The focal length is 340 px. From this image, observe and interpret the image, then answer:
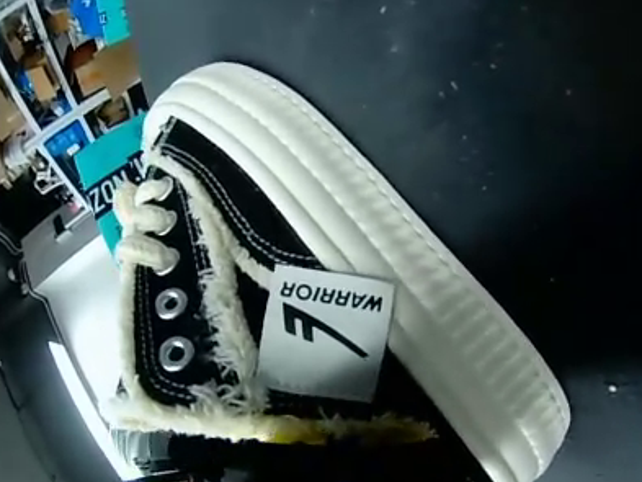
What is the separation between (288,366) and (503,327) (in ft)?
0.209

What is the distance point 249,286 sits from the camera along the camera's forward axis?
0.109 meters

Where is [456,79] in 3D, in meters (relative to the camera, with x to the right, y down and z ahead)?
(0.030, -0.037, 0.067)

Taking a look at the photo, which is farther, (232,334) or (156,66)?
(156,66)

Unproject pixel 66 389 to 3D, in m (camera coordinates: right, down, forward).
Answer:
(-2.299, 1.242, 2.216)

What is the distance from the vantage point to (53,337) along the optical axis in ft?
8.351

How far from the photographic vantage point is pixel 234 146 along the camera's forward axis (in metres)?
0.120

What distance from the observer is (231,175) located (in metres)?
0.121

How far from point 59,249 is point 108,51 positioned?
110.16 inches

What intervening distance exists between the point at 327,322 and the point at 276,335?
0.61 inches

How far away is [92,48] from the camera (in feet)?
5.534

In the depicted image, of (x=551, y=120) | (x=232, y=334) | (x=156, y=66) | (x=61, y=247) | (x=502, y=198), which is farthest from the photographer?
(x=61, y=247)

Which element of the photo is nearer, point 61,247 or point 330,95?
point 330,95

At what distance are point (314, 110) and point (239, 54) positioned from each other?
0.060 meters

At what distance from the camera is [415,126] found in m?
0.086

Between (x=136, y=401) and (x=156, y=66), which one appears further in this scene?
(x=156, y=66)

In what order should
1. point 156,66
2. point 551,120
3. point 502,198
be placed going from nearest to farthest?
point 551,120, point 502,198, point 156,66

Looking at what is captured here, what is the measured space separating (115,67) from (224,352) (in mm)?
1483

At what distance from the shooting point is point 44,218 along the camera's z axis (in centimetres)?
274.0

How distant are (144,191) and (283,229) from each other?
0.223 ft

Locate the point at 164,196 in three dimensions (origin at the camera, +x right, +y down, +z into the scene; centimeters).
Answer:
(-6.4, -1.9, 12.9)

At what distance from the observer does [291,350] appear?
0.096 m

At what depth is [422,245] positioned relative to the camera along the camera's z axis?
0.103 m
